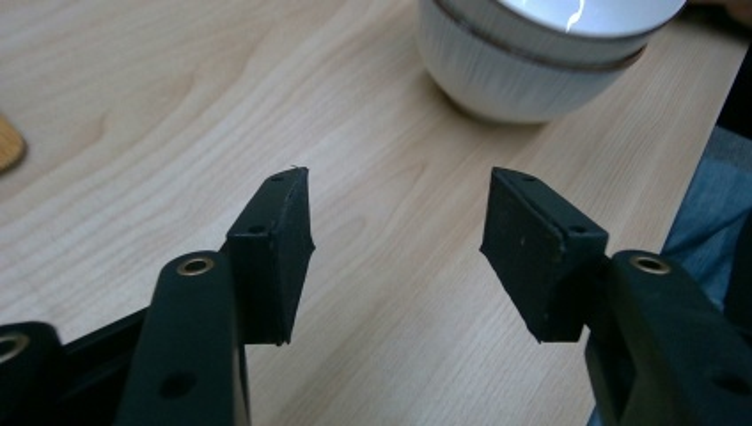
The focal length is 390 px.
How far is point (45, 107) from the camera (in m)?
0.191
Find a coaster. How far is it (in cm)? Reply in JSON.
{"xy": [11, 141], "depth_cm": 17.5}
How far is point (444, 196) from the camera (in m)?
0.204
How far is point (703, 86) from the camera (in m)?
0.298
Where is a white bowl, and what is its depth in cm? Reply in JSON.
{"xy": [513, 87], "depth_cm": 18.2}
